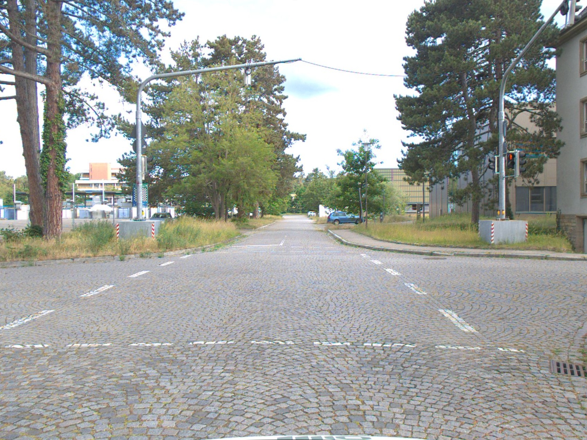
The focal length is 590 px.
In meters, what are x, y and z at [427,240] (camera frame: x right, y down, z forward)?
(5.83, 0.84, 25.68)

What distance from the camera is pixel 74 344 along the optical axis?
6926 mm

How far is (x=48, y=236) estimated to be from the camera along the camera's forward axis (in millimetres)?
22427

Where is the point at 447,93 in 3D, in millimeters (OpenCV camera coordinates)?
(9438, -7404, 36227)

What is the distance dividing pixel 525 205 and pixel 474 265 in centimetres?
5197

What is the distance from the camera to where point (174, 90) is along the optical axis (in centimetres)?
6152

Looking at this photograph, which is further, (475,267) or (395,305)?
(475,267)

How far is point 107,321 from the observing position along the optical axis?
27.0ft

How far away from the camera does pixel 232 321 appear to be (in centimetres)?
786

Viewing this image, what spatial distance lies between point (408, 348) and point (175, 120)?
172 feet

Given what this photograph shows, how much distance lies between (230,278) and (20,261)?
8.06 m

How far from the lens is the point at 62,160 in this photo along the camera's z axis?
22405 millimetres

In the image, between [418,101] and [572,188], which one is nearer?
[572,188]

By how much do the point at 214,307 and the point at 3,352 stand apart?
10.9 ft

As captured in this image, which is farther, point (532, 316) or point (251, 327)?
point (532, 316)

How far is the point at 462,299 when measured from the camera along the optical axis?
32.1 ft

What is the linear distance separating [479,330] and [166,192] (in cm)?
5502

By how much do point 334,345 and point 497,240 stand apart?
17.8 metres

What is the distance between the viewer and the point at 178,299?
9.97 metres

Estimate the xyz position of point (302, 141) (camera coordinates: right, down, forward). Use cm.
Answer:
(103, -830, 6549)

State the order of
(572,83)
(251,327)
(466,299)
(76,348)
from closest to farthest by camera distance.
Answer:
(76,348) → (251,327) → (466,299) → (572,83)

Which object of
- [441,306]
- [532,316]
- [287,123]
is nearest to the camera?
[532,316]

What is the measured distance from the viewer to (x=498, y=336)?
734 cm
